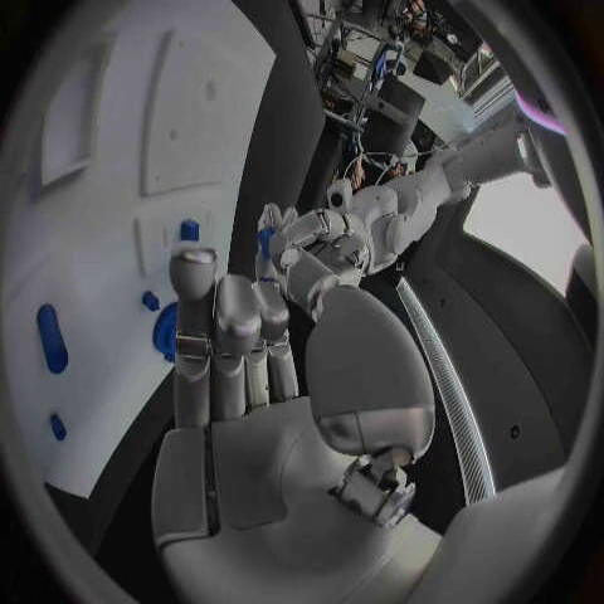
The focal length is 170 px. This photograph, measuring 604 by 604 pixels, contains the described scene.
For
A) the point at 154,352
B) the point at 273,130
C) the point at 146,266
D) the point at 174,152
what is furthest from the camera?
the point at 273,130

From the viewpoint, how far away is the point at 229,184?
0.208 m

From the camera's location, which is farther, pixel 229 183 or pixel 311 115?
pixel 311 115

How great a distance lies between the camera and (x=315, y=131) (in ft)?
1.425

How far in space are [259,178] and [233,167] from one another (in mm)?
101

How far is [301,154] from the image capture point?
0.429m

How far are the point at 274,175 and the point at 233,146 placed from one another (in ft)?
0.616

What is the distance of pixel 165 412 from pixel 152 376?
125 millimetres

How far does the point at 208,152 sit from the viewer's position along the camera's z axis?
0.140m

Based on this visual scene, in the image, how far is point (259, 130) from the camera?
20.8cm

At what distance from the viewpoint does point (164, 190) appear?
110 millimetres

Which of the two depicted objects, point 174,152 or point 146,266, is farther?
point 146,266

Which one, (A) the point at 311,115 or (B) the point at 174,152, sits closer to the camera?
(B) the point at 174,152

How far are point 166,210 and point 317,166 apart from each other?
142.5 cm

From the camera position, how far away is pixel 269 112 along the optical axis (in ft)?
0.667

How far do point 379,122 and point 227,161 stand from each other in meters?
1.202

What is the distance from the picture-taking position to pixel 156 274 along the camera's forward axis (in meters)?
0.149

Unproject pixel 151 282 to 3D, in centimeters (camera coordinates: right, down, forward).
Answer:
(-16.1, -1.7, 14.5)

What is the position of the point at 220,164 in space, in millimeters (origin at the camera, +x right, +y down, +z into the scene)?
(-94, -134, 169)

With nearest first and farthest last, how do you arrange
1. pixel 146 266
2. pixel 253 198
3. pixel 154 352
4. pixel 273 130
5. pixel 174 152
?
1. pixel 174 152
2. pixel 146 266
3. pixel 154 352
4. pixel 273 130
5. pixel 253 198

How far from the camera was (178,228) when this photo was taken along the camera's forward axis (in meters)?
0.147

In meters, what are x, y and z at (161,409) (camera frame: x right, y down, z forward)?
(-0.262, 0.166, 0.237)

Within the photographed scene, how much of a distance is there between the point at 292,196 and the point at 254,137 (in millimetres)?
359
